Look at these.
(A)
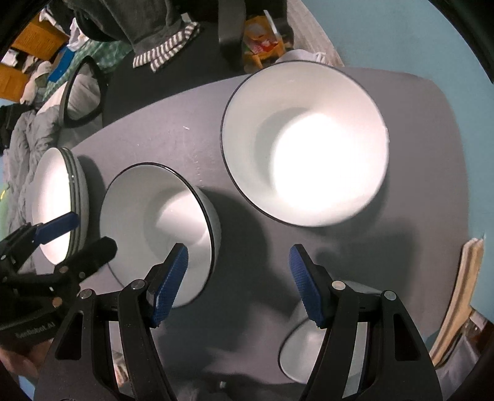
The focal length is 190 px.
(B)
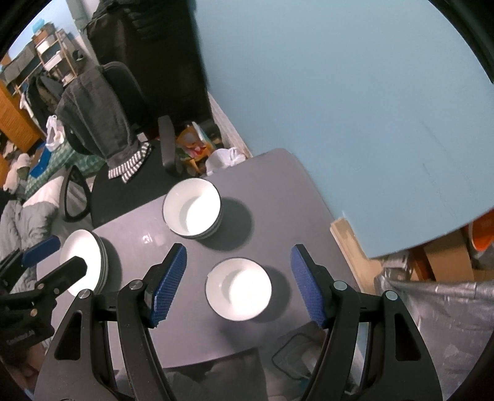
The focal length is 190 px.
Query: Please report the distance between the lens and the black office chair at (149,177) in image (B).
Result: Approximately 701 mm.
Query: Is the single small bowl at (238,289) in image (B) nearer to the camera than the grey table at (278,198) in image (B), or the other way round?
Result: The closer one is the single small bowl.
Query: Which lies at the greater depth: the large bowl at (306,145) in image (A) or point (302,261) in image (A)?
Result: The large bowl at (306,145) in image (A) is further.
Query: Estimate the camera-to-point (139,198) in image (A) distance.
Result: 156 mm.
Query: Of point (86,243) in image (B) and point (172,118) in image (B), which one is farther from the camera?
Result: Point (172,118) in image (B) is farther.
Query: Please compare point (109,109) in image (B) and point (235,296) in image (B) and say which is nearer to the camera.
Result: It looks like point (235,296) in image (B) is nearer.
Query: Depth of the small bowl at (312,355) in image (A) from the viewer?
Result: Looks like 100 mm.
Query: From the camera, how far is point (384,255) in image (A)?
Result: I'd estimate 141 mm.
